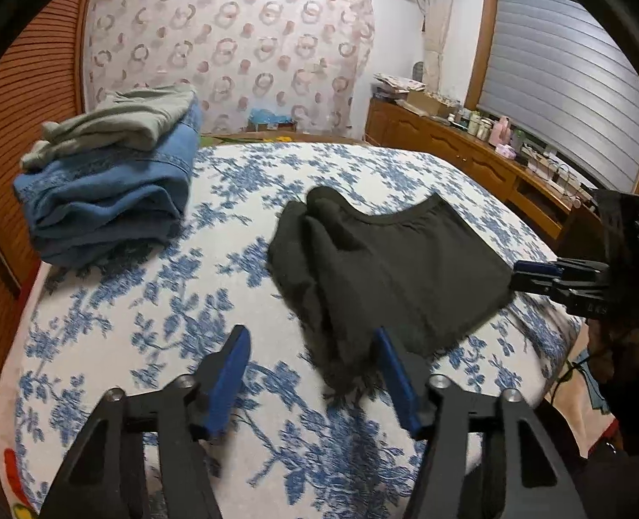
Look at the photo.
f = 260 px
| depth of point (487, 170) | 127.0 cm. |
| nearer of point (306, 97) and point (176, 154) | Point (176, 154). |
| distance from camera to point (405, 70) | 195.2 cm. |
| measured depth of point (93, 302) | 14.3 cm. |
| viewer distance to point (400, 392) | 7.7 cm. |
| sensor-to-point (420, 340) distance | 15.7 cm. |
